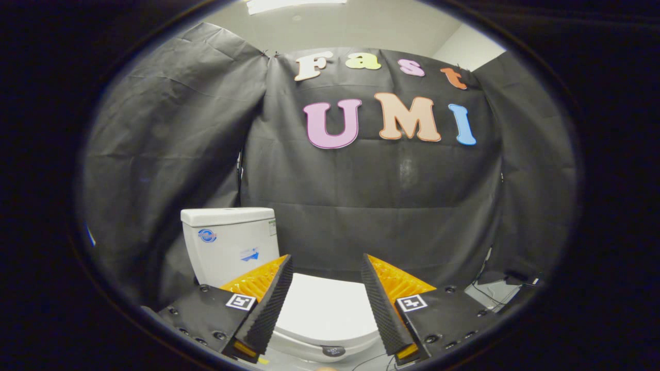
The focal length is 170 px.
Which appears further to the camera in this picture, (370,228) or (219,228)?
(370,228)

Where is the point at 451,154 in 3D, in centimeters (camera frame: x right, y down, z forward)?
(60.9, -22.1, 68.9)

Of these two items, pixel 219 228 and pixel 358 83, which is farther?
pixel 358 83

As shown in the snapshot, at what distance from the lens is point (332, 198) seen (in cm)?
78.6

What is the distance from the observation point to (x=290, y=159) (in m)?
0.816

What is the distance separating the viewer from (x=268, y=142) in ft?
2.683

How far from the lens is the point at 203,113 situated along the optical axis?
0.513 meters

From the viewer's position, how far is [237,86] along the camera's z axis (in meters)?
0.642

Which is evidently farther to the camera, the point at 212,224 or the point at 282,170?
the point at 282,170

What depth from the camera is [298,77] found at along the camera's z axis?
792 millimetres

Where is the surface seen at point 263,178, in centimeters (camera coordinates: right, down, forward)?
(-35.0, -8.4, 80.1)

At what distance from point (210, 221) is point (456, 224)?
103.7 centimetres

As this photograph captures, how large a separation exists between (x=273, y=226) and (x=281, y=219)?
204mm

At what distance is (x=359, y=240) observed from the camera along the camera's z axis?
0.762 metres

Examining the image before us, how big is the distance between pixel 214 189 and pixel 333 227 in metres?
0.599

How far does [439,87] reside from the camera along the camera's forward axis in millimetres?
676

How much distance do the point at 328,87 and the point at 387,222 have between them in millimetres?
872
